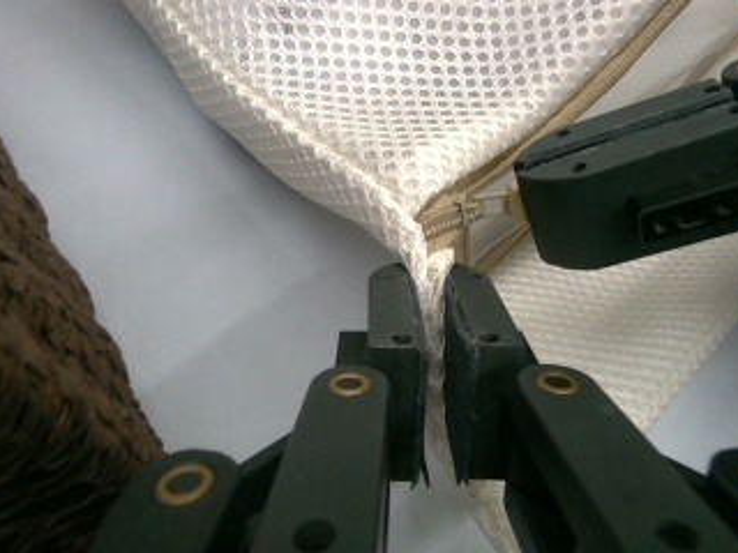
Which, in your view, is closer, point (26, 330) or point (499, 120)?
point (26, 330)

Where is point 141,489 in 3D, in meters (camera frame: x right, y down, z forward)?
(-0.024, 0.023, 0.054)

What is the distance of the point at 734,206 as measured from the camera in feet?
0.273

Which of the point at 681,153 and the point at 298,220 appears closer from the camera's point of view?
the point at 681,153

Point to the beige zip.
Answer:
[573, 111]

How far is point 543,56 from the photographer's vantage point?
113mm

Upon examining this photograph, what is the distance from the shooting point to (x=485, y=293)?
0.084 metres

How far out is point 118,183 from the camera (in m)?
0.157

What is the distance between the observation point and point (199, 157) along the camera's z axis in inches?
6.57

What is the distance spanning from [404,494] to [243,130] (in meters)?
0.094

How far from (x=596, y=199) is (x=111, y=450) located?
0.279 feet

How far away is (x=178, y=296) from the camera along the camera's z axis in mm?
140

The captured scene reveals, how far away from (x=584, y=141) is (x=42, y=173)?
0.513 ft

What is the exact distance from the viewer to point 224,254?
0.148 m

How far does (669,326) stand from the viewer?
0.466 ft

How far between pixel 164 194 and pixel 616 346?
0.140 meters

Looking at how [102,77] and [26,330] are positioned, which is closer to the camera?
[26,330]

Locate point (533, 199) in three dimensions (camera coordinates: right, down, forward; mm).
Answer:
(28, -13, 86)
